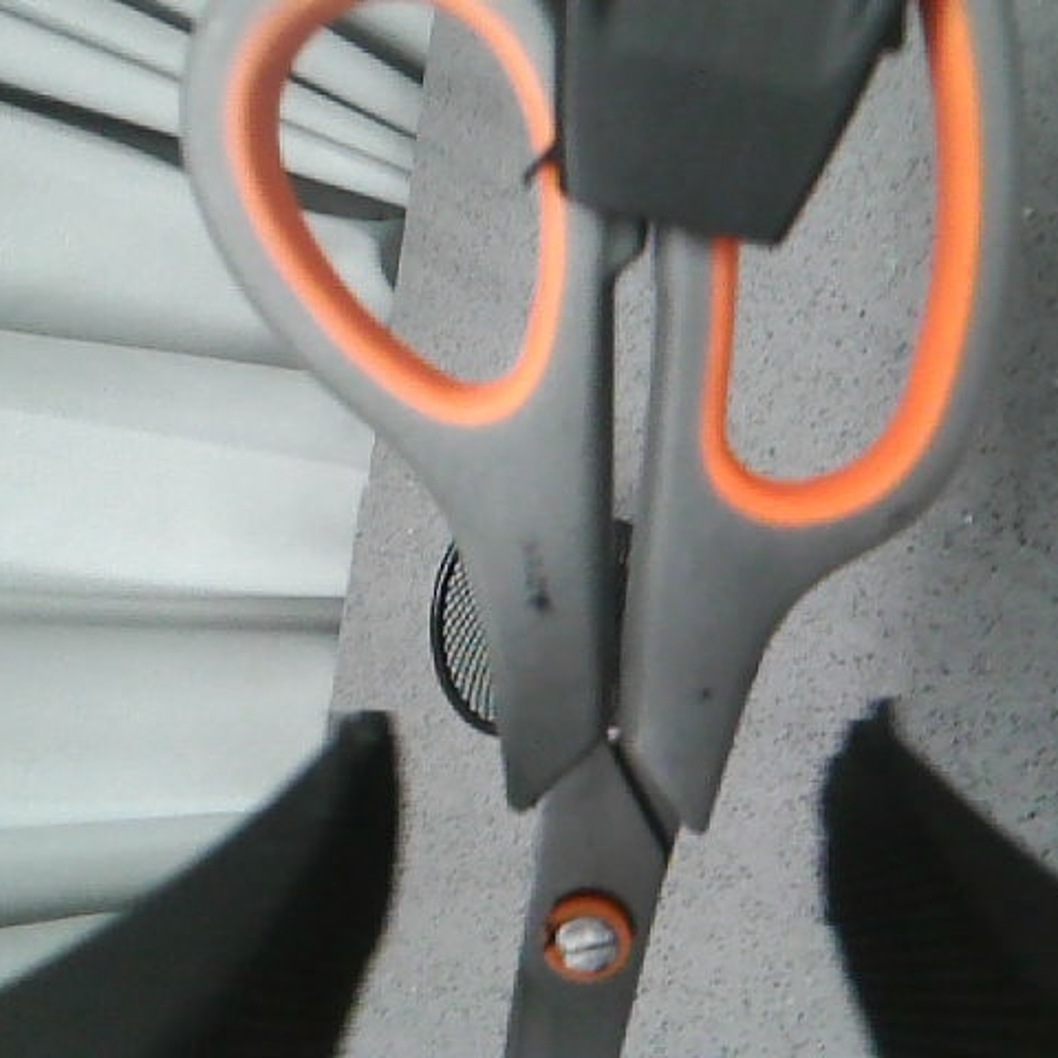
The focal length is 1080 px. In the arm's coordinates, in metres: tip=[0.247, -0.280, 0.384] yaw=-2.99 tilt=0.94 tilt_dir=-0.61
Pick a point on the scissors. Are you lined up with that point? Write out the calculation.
Scissors: at (596, 441)
Where the gripper would land if lowered vertically: (612, 794)
Offset right in the picture ≈ 0.020 m
Offset up in the picture ≈ 0.030 m
Picture right, in the arm's axes = (cos(yaw), sin(yaw)) = (cos(-2.99), sin(-2.99)) = (-0.989, -0.151)
Picture up, in the arm's axes = (-sin(yaw), cos(yaw)) = (0.151, -0.989)
Move = offset right × picture right + offset up × picture up = 0.020 × (-0.989, -0.151) + 0.030 × (0.151, -0.989) = (-0.015, -0.033) m
Target = tip + move = (0.247, -0.280) + (-0.015, -0.033) = (0.232, -0.313) m
Length of the move = √((-0.015)² + (-0.033)²) = 0.036 m
Lined up (within 0.02 m)? 0.036 ≥ 0.02, so no
